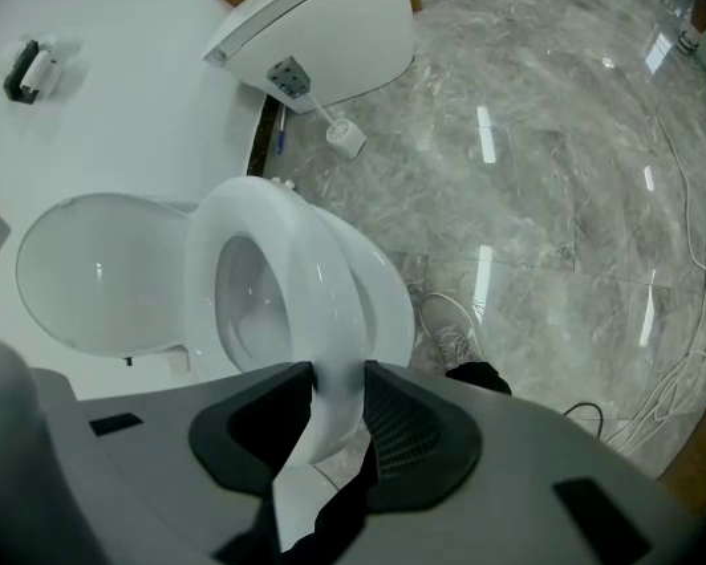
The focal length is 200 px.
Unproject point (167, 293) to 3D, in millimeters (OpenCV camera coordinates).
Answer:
(-404, 33, 339)

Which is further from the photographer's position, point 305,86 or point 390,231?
point 390,231

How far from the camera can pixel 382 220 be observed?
593mm

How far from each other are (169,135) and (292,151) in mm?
511

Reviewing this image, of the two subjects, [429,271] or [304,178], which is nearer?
[429,271]

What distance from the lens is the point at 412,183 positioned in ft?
1.788

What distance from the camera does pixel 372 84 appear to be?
541mm

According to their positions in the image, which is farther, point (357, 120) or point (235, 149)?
point (235, 149)

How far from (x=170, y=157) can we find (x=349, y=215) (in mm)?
709

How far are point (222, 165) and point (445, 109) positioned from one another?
87.8cm

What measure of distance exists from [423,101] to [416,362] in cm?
83.0

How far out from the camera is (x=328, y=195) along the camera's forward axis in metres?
0.681

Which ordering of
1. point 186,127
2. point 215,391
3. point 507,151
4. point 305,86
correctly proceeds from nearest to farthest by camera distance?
point 215,391 → point 305,86 → point 507,151 → point 186,127

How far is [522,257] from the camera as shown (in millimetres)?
426

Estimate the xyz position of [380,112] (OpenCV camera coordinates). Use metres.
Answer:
(0.107, -0.601, 0.568)

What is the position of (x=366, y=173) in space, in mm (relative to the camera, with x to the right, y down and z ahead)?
(50, -362, 608)

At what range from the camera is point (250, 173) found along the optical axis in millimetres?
787

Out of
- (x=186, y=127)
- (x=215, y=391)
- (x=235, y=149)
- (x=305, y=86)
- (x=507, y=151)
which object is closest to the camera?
(x=215, y=391)

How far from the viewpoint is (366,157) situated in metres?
0.605

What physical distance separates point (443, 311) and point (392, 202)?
349 mm

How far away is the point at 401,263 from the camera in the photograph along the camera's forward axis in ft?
1.881

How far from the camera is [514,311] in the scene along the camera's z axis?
0.440 meters

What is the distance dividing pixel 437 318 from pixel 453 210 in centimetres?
29.9
